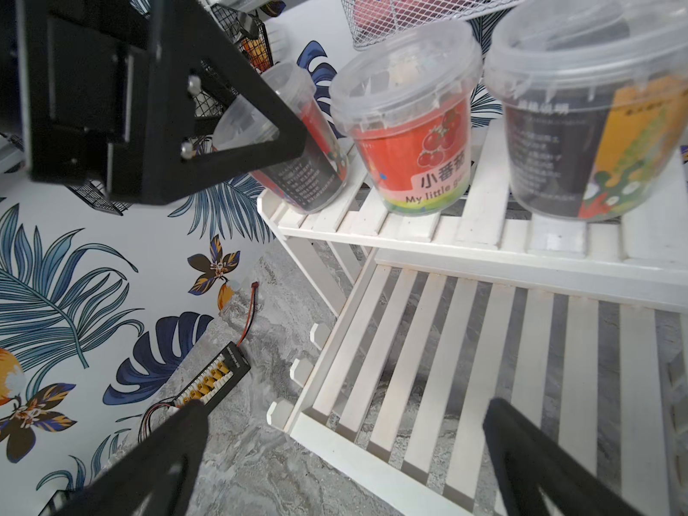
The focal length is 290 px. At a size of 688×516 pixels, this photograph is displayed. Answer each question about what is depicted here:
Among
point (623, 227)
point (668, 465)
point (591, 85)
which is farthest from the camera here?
point (668, 465)

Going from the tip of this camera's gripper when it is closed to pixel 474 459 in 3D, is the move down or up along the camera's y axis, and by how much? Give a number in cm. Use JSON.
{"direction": "down", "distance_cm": 8.4}

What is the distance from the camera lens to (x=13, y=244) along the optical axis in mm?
410

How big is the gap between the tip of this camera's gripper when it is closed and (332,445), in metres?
0.17

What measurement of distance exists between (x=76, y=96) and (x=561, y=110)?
16.3cm

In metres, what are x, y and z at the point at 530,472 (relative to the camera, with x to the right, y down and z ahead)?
(0.048, 0.052, 0.075)

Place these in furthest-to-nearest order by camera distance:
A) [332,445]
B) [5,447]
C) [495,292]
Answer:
[5,447] → [495,292] → [332,445]

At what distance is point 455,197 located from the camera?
15.5cm

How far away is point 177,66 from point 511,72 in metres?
0.12

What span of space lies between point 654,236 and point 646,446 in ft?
0.50

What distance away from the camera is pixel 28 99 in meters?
0.09

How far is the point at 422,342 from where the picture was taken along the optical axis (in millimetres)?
276

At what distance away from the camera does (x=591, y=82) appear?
84 mm

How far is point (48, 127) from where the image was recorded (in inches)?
3.86

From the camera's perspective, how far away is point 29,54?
0.293 feet

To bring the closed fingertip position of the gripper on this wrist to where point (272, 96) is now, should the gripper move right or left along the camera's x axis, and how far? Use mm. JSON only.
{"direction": "left", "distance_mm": 37}

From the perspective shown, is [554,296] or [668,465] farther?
[554,296]

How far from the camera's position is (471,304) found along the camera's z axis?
0.28 meters

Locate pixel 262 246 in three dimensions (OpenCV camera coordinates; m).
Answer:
(-0.200, -0.027, 0.710)

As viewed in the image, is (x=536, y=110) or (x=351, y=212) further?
(x=351, y=212)

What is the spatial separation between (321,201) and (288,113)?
60mm

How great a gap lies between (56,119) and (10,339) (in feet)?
1.74

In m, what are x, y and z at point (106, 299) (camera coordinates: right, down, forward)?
(-0.412, 0.066, 0.510)

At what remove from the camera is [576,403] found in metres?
0.21

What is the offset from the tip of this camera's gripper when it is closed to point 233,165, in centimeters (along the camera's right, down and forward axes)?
(-5.5, -9.0, 4.3)

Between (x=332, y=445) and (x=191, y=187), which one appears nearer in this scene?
(x=191, y=187)

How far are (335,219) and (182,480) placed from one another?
14.2 centimetres
